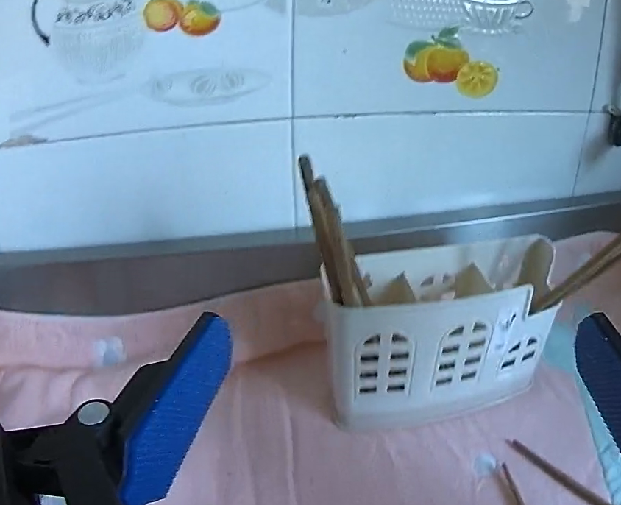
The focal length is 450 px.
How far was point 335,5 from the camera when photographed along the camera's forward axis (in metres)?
0.332

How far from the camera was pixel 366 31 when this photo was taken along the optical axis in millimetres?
347

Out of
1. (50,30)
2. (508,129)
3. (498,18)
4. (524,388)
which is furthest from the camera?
(508,129)

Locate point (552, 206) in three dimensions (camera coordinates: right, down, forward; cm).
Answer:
(27.2, -4.8, 45.9)

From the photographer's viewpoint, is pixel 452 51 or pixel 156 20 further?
pixel 452 51

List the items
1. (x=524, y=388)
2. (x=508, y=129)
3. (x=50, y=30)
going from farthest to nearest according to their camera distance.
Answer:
(x=508, y=129)
(x=524, y=388)
(x=50, y=30)

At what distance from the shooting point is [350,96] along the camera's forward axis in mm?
378

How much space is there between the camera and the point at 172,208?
0.412 metres

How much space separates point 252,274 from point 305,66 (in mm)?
195

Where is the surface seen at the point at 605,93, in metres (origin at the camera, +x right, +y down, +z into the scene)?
(0.327, -0.174, 0.407)

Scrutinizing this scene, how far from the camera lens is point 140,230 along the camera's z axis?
1.370ft

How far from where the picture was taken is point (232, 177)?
0.403 m

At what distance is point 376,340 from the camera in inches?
12.28

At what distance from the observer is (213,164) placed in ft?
1.293

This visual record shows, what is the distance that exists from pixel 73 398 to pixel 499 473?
0.388 meters

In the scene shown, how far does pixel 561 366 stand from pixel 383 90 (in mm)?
328

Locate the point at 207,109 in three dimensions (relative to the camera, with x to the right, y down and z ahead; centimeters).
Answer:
(-9.1, -11.8, 36.6)

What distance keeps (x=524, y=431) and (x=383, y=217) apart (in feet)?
0.816

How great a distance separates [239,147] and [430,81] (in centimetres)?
18.3

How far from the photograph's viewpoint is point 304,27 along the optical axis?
339 millimetres

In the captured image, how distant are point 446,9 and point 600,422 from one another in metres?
0.406

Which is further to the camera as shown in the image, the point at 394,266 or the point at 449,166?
the point at 449,166

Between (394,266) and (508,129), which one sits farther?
(508,129)
